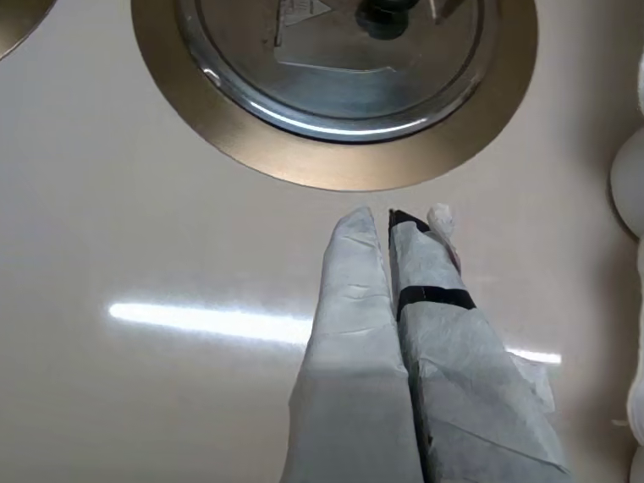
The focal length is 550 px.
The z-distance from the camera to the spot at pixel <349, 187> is 39 centimeters.
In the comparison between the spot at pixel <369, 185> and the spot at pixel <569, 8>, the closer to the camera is the spot at pixel <369, 185>.
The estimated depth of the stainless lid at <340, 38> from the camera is 42 centimeters.
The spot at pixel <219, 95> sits 40 centimeters from the camera.
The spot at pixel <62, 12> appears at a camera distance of 42 centimeters.
